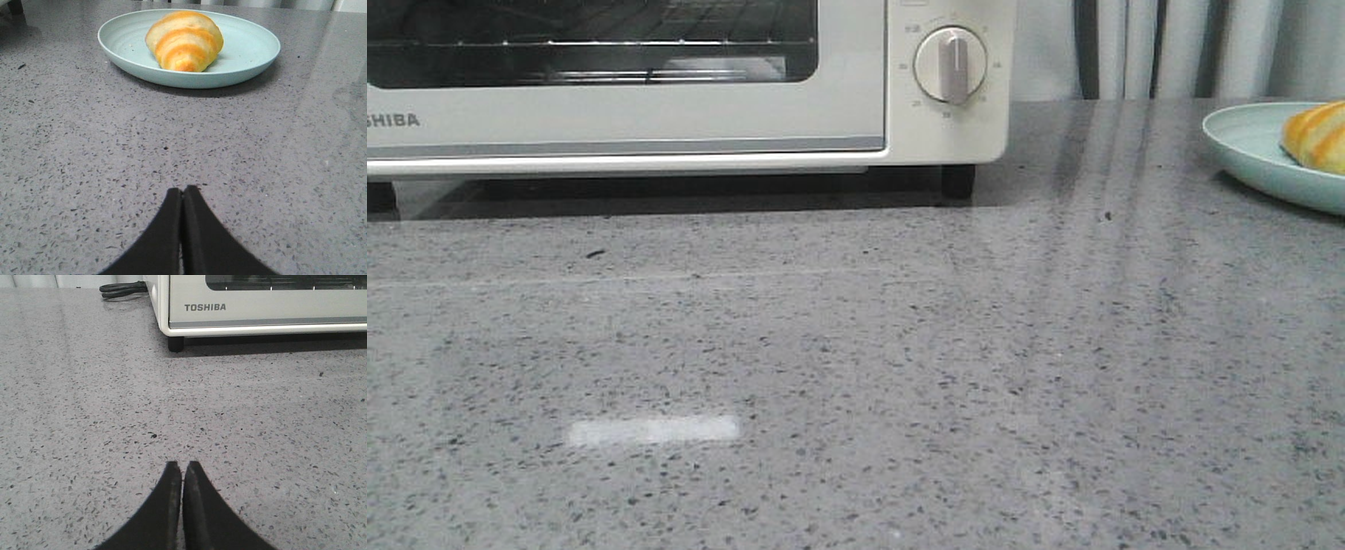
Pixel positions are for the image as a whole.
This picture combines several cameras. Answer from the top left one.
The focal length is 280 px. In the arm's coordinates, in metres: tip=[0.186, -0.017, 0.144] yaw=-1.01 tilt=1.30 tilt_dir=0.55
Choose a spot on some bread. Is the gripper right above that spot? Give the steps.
Bread: pixel (185, 40)
Where the gripper would land: (186, 259)
Gap right in the image ≈ 0.002 m
Gap up in the image ≈ 0.199 m
Image right, in the arm's axes = (cos(yaw), sin(yaw)) = (cos(-1.01), sin(-1.01)) = (0.532, -0.847)
Image up, in the arm's axes = (-sin(yaw), cos(yaw)) = (0.847, 0.532)
Move = gap right · image right + gap up · image up = 0.002 · (0.532, -0.847) + 0.199 · (0.847, 0.532) = (0.170, 0.104) m
Goal = tip + move = (0.186, -0.017) + (0.170, 0.104) = (0.356, 0.087) m
Distance to move = √(0.170² + 0.104²) = 0.199 m
Lined up (within 0.02 m)? 0.199 ≥ 0.02, so no
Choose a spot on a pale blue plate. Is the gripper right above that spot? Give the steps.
Pale blue plate: pixel (252, 51)
Where the gripper would land: (186, 259)
Gap right in the image ≈ 0.087 m
Gap up in the image ≈ 0.261 m
Image right, in the arm's axes = (cos(yaw), sin(yaw)) = (cos(-1.01), sin(-1.01)) = (0.532, -0.847)
Image up, in the arm's axes = (-sin(yaw), cos(yaw)) = (0.847, 0.532)
Move = gap right · image right + gap up · image up = 0.087 · (0.532, -0.847) + 0.261 · (0.847, 0.532) = (0.267, 0.065) m
Goal = tip + move = (0.186, -0.017) + (0.267, 0.065) = (0.453, 0.048) m
Distance to move = √(0.267² + 0.065²) = 0.275 m
Lined up (within 0.02 m)? 0.275 ≥ 0.02, so no
